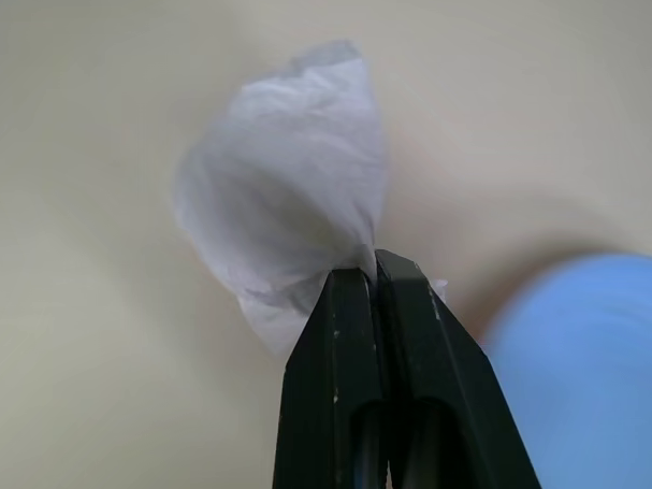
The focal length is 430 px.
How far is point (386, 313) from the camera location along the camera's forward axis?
0.073 metres

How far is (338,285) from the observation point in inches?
3.02

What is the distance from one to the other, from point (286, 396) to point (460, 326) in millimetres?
30

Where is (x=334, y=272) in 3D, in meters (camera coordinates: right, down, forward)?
(0.002, 0.005, 0.083)

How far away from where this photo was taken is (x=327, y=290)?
7.7 cm

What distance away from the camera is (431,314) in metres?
0.070

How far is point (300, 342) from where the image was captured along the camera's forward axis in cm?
6.9

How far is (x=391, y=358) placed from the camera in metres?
0.067

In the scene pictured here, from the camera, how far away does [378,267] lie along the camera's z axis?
8.7cm

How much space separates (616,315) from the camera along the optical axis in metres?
0.199

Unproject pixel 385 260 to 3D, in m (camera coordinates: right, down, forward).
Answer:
(0.012, 0.003, 0.088)

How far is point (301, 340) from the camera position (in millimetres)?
70

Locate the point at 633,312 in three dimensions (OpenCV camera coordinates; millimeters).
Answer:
(145, 32, 200)

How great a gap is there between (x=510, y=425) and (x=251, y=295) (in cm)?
6.8
